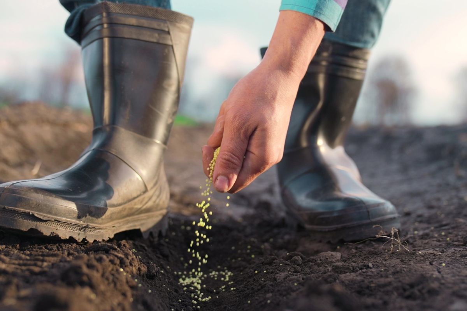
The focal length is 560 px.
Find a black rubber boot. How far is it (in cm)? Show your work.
Location: (326, 155)
Endpoints: (323, 42), (336, 240)
Size in the image = √((336 − 323)² + (240 − 42)²) = 198 px
True size ≈ 27.0 cm
Depth = focal length × true size / size in the image = 560 × 27.0 / 198 = 76.4 cm
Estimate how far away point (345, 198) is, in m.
0.704
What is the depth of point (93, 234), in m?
0.613
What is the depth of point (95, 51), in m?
0.691
